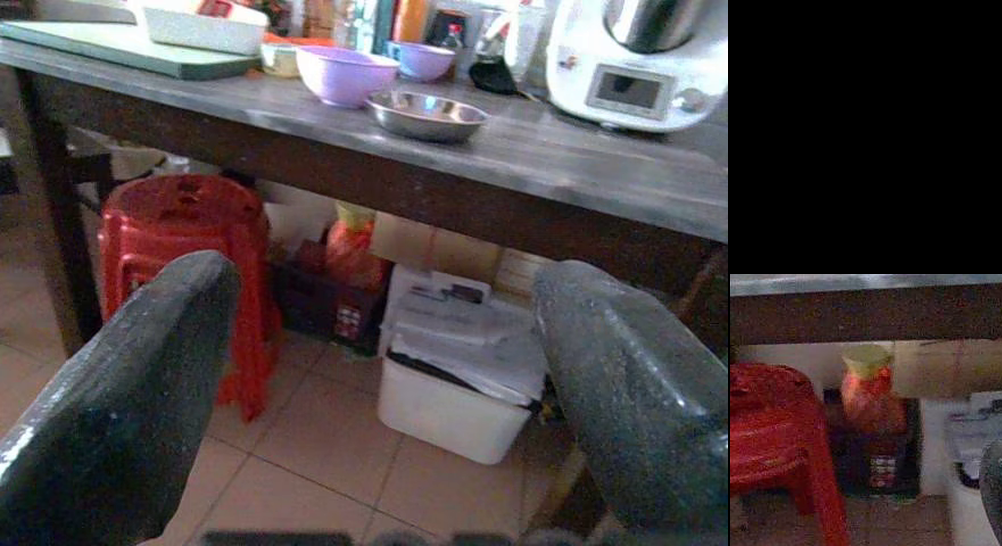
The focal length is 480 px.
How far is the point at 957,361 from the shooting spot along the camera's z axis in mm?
1121

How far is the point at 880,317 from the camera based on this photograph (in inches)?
24.56

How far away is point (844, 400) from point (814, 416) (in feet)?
1.27

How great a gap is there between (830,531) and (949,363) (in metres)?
0.47

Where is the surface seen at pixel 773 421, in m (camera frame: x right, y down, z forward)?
(-0.160, 0.019, 0.807)

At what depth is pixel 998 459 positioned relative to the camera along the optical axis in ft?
0.34

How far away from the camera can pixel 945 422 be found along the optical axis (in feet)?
3.79

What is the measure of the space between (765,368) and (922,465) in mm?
508

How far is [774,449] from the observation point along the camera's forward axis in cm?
80.5

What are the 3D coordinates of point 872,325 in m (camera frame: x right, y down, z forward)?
(0.007, -0.110, 0.631)

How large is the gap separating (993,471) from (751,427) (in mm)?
718

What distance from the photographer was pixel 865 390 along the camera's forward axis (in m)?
1.21

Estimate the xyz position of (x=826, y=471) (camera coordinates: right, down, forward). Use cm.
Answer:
(-7.8, 11.9, 90.3)

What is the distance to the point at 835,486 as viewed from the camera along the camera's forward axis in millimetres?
935

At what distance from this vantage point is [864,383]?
1.21 metres

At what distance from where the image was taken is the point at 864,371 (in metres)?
1.19

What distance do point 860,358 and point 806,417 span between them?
0.38m

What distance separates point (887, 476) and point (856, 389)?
0.26 meters
